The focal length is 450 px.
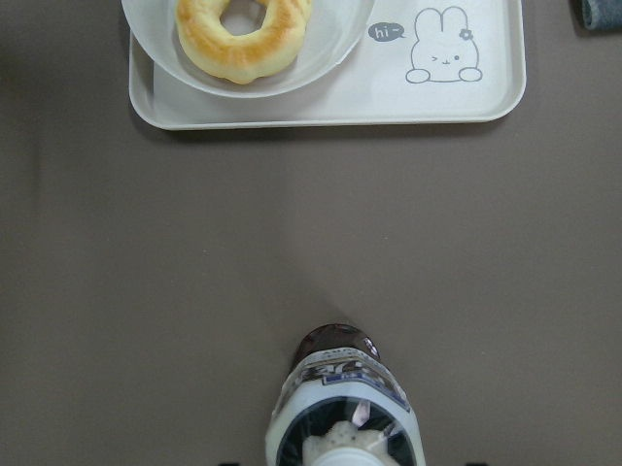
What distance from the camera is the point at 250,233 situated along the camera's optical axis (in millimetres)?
351

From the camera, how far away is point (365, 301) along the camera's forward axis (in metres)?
0.344

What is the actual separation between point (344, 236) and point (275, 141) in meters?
0.093

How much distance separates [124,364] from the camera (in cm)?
34.6

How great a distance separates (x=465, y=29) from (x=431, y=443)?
1.055 ft

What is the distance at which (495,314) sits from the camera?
34.0 centimetres

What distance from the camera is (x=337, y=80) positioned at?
0.357m

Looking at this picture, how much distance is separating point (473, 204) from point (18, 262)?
36.0 centimetres

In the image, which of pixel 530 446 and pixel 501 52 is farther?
pixel 501 52

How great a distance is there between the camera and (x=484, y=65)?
35.5 cm

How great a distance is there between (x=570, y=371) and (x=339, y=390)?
244 millimetres

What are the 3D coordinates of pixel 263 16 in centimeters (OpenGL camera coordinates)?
(-3.9, 17.1, -35.8)

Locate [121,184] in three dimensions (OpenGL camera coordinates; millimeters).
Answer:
(-152, 37, -358)

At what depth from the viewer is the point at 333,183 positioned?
352mm

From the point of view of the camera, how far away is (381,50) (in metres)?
0.359

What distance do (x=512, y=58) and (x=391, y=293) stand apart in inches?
8.20

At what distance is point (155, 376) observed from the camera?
13.55 inches

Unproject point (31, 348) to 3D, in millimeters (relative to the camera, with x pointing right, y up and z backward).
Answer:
(-219, -91, -349)

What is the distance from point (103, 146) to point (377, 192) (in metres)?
0.222
